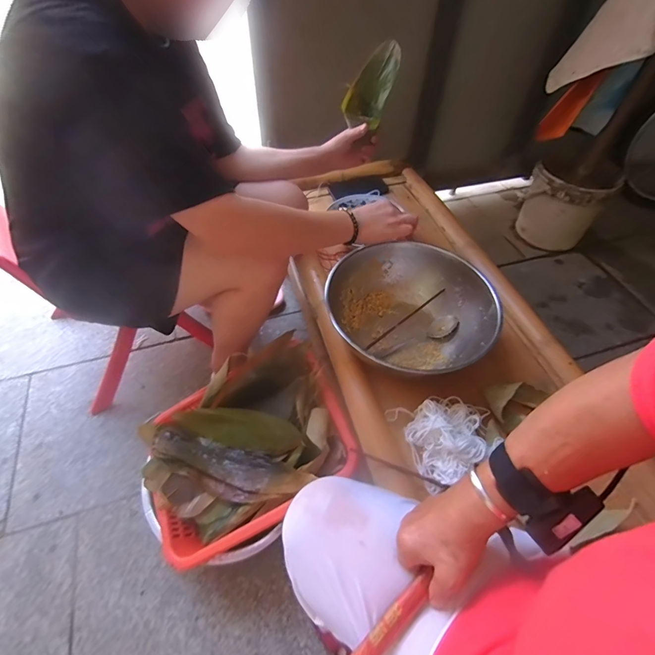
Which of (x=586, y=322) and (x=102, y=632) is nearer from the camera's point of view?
(x=102, y=632)

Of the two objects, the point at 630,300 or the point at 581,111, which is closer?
the point at 581,111

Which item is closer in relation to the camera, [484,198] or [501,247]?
[501,247]

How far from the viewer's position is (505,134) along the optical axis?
1.521 m

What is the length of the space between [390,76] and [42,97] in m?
0.636

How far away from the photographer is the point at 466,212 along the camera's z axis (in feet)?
4.994

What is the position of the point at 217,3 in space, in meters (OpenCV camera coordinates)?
(-0.172, -0.508, 0.597)

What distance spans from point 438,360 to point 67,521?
0.851m

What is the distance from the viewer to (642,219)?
1523mm

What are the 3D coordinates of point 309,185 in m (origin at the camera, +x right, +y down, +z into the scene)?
(-0.050, -0.405, 1.086)

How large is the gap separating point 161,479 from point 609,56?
141.6 centimetres

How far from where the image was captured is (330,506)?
46.1 cm

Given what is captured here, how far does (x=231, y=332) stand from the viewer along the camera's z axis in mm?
731

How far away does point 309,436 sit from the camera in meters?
0.687

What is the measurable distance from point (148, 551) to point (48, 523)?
0.234m

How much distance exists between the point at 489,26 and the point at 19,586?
6.326ft

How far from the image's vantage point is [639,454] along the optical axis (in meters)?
0.304

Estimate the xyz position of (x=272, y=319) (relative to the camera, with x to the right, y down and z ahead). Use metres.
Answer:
(-0.170, -0.025, 1.181)

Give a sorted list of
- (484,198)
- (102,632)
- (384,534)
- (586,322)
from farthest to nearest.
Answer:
(484,198) > (586,322) > (102,632) > (384,534)

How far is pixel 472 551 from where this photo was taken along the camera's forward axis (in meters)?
0.361

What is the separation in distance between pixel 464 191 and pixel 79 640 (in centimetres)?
178.2

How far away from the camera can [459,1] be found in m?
1.194

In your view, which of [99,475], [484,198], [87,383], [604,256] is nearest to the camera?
[99,475]
